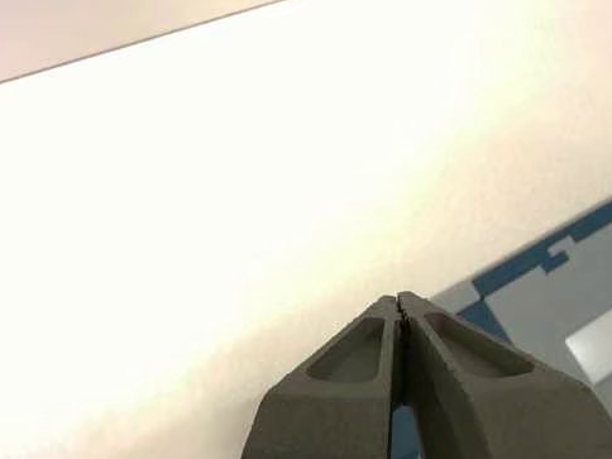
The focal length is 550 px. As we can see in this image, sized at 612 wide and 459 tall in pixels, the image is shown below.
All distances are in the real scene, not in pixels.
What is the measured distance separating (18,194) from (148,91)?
0.110m

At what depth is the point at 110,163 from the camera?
0.384m

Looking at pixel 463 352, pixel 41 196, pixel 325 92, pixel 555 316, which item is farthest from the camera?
pixel 325 92

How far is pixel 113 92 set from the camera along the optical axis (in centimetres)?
40.5

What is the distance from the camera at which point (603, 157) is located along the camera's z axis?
393 mm

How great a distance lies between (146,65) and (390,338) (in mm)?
364

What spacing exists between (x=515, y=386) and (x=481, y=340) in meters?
0.019

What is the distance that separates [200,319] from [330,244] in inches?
3.72

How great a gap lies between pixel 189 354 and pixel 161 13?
0.261 metres

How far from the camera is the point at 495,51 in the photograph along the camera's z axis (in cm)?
42.7

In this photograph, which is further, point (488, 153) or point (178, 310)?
point (488, 153)

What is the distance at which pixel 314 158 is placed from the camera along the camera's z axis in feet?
1.272

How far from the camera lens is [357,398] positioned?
0.081 meters

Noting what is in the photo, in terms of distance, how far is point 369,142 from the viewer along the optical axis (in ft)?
1.292

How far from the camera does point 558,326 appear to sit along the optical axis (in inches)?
10.14

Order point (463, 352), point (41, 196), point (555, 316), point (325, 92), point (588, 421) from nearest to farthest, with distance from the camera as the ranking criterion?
point (588, 421) < point (463, 352) < point (555, 316) < point (41, 196) < point (325, 92)

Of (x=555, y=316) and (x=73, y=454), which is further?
(x=73, y=454)

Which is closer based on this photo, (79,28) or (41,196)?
(41,196)

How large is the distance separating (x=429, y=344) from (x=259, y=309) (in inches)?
9.97

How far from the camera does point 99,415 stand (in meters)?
0.325

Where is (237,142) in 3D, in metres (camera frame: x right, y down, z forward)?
(-0.047, -0.061, 0.392)

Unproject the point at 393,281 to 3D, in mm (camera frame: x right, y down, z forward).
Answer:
(58, 34, 356)

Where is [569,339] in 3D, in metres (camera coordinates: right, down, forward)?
(0.129, 0.054, 0.256)
